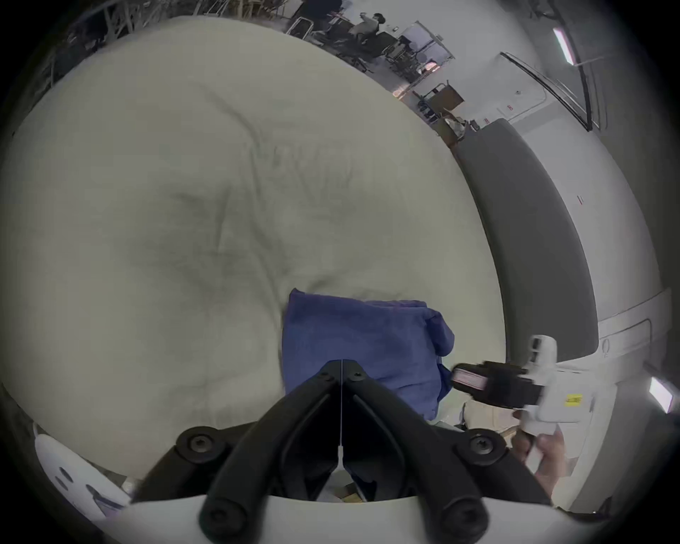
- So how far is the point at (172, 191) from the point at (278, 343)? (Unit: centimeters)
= 21.1
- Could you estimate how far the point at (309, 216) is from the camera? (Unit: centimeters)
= 26.6
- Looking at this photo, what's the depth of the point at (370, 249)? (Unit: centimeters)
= 31.7
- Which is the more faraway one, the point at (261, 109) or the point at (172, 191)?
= point at (261, 109)
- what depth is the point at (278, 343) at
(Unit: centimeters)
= 19.7
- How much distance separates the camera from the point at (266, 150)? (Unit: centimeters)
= 25.3
